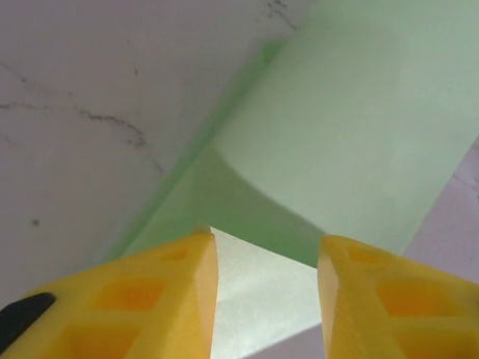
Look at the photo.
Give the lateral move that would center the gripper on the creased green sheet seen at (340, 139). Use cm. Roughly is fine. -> 2 cm right
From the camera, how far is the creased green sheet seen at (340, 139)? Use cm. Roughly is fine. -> 12 cm
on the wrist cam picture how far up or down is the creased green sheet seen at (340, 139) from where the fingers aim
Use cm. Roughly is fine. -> 1 cm up
